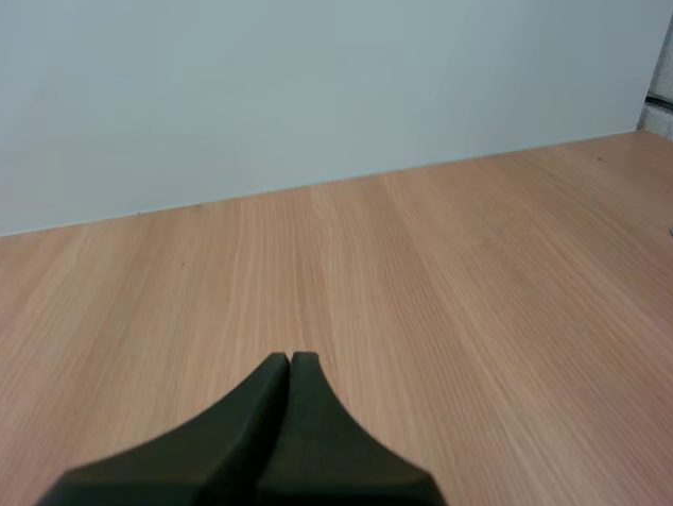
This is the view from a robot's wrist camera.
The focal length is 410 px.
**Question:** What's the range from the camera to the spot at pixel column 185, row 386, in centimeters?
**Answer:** Roughly 26.8 centimeters.

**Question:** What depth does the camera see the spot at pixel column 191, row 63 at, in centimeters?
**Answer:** Roughly 39.8 centimeters.

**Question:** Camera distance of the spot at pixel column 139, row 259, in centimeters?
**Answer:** Roughly 39.9 centimeters.

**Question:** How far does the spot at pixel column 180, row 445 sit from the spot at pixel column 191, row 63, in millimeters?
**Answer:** Roughly 415 millimeters.

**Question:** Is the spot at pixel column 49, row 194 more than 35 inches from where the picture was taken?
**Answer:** No.

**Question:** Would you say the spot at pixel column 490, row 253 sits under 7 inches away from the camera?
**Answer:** No.

